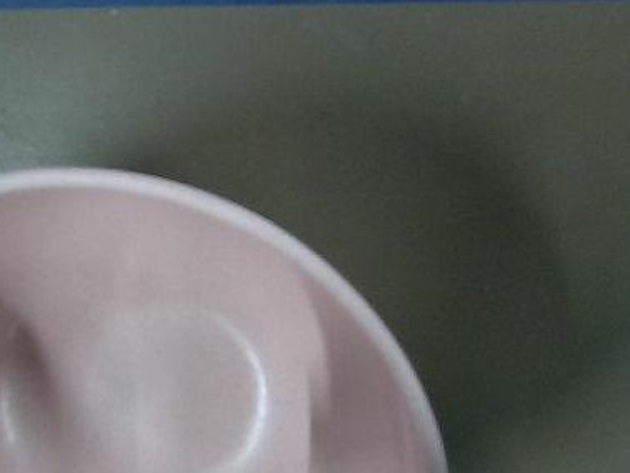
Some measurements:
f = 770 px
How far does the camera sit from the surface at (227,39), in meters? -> 0.167 meters
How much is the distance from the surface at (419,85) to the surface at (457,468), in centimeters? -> 9.2 centimeters
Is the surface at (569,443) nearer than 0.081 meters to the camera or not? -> no
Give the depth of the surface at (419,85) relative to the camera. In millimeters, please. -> 169 millimeters
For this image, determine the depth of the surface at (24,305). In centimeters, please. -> 16.3 centimeters
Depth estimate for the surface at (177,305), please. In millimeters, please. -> 173 millimeters
